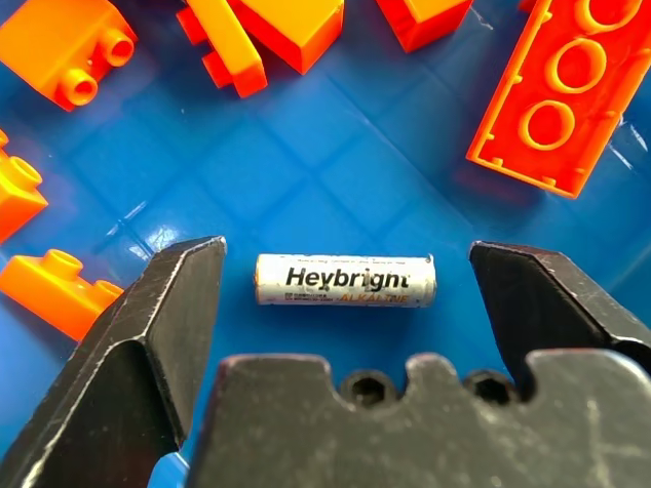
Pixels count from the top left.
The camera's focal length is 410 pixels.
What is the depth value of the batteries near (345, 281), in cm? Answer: 10.3 centimeters
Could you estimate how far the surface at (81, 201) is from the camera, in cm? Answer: 11.3 centimeters
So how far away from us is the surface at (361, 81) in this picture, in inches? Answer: 4.7 inches
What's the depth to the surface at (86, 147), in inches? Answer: 4.5 inches
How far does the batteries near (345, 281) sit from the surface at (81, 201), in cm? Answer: 7.8 centimeters
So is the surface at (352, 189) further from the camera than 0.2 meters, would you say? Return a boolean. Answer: False
